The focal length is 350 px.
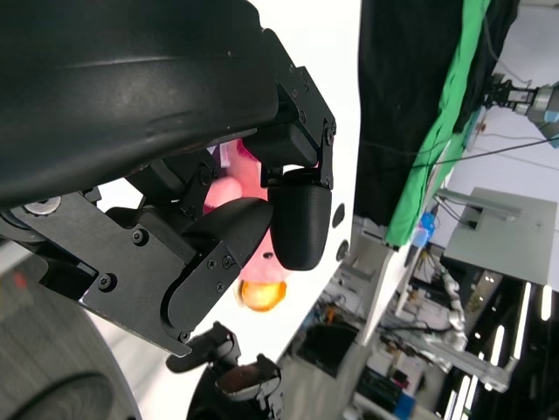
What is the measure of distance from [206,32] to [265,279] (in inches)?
11.97

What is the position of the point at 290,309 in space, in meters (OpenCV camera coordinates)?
(0.013, 0.203, 0.709)

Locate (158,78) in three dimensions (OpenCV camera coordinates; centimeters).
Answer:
(-2.3, -2.4, 6.3)

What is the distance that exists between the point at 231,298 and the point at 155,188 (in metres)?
0.40

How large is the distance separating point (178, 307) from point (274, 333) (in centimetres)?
63.0

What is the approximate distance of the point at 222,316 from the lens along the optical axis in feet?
1.58

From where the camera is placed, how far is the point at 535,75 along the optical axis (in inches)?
63.88

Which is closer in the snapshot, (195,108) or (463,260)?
(195,108)

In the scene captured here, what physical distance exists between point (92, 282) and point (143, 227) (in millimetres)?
17

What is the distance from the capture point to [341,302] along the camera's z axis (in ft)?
7.86

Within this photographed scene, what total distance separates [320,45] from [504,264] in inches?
46.92

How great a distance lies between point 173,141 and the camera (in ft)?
0.22

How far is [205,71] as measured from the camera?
0.07 metres

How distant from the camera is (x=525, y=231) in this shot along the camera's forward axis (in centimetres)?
135.4

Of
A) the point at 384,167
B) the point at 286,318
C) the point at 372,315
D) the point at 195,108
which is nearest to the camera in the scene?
the point at 195,108

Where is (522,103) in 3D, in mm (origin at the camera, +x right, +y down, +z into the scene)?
(793, -354, 1139)

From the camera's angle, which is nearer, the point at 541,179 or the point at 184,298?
the point at 184,298

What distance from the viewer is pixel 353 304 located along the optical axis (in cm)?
236.2

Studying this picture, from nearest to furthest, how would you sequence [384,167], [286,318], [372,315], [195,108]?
[195,108] < [286,318] < [384,167] < [372,315]

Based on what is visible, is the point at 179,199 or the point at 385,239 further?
the point at 385,239

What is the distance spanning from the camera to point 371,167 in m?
1.01

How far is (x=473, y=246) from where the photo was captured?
4.468 feet
